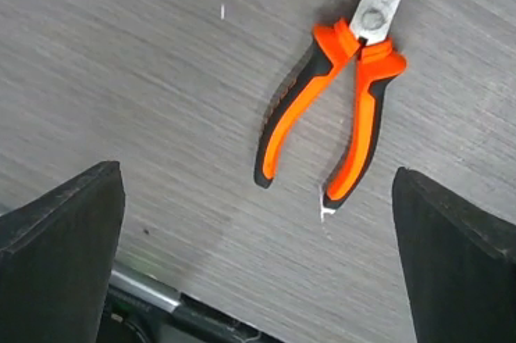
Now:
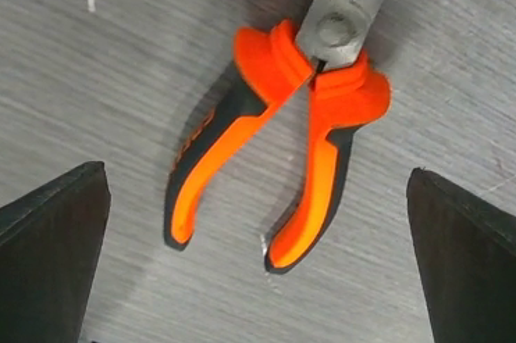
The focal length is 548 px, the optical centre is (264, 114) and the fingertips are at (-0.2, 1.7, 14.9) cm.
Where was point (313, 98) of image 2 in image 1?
[359, 65]
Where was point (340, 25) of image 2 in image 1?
[375, 16]
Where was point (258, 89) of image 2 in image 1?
[327, 53]
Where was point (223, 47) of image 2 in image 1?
[301, 41]
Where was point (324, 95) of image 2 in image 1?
[367, 60]
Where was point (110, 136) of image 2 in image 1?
[222, 106]
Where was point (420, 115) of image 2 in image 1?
[426, 87]
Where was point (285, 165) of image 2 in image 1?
[338, 127]
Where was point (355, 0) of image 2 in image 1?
[384, 0]
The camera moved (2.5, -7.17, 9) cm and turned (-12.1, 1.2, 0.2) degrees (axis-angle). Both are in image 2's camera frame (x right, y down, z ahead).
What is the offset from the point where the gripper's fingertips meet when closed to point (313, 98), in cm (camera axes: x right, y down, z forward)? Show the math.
Same point in image 1: (359, 65)
Lens distortion: small
With the camera's turn undone = (359, 65) rotated by (12.1, -1.2, -0.2) degrees = (351, -56)
Disparity in y = -56 - 98 = -154 px
Pixels from centre = -56 - 114 = -170 px
Depth = (focal length * move down - pixels from centre * move ahead) / disparity = (548 * (-7.17) - (-170) * 9) / (-154) = (-3929.16 - (-1530)) / (-154) = -2399.16 / (-154) = 15.6 cm
Right of the camera = (x - centre x) * depth / focal length = (313 - 264) * 15.6 / 548 = 1.4 cm
Down from the camera = (y - centre y) * depth / focal length = (98 - 114) * 15.6 / 548 = -0.5 cm
Offset = (right, down, depth) - fingertips = (1.4, -0.5, 15.6) - (-0.2, 1.7, 14.9) = (1.6, -2.2, 0.7) cm
Between the fingers? no
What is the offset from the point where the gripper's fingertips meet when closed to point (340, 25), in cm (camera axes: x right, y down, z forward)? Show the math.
Same point in image 1: (375, 16)
Lens distortion: small
With the camera's turn undone = (375, 16) rotated by (12.1, -1.2, -0.2) degrees = (369, -110)
Disparity in y = -110 - 25 = -135 px
Pixels from centre = -110 - 114 = -224 px
Depth = (focal length * move down - pixels from centre * move ahead) / disparity = (548 * (-7.17) - (-224) * 9) / (-135) = (-3929.16 - (-2016)) / (-135) = -1913.16 / (-135) = 14.2 cm
Right of the camera = (x - centre x) * depth / focal length = (340 - 264) * 14.2 / 548 = 2.0 cm
Down from the camera = (y - centre y) * depth / focal length = (25 - 114) * 14.2 / 548 = -2.3 cm
Offset = (right, down, depth) - fingertips = (2.0, -2.3, 14.2) - (-0.2, 1.7, 14.9) = (2.2, -4.0, -0.7) cm
Between the fingers? no
